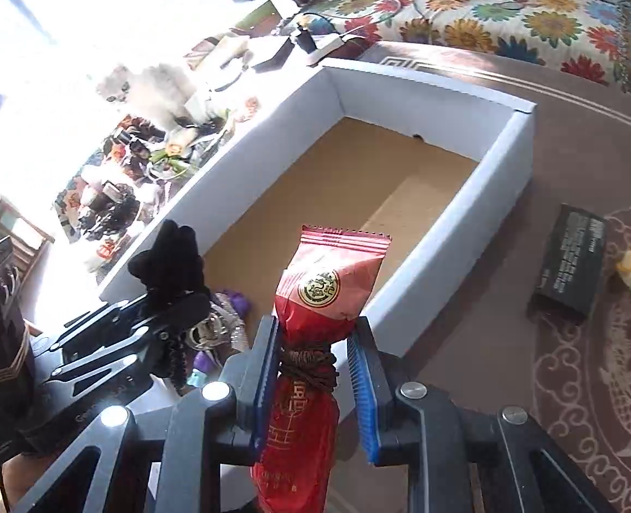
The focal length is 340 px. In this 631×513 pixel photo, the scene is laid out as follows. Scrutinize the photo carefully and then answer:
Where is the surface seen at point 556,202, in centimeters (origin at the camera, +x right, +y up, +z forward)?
(26.6, 5.5, 29.9)

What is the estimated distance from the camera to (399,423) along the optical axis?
7.4 centimetres

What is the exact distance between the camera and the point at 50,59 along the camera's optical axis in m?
1.646

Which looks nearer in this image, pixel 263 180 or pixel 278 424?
pixel 278 424

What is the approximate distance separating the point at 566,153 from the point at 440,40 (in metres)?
0.631

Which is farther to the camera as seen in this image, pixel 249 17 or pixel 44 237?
pixel 44 237

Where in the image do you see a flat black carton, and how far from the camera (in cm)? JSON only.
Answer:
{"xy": [571, 256], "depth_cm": 23.7}

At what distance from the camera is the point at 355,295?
0.111 m

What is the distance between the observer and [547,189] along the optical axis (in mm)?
311

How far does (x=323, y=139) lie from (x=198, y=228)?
0.231 m

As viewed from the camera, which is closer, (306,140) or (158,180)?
(306,140)

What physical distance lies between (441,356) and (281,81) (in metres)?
0.811

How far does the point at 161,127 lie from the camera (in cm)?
82.3

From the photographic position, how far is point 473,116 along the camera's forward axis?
310mm

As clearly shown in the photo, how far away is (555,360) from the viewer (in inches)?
9.20

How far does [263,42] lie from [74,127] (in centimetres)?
213.4

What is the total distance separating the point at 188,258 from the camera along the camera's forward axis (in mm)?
230

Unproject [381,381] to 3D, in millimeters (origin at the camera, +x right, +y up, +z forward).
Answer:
(17, -33, 83)
